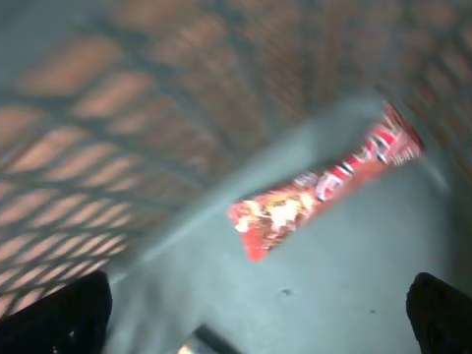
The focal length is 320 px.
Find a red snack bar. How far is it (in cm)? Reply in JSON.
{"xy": [324, 187], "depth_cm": 28.9}
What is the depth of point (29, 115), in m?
0.122
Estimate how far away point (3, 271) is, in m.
0.199
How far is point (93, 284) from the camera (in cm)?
9.3
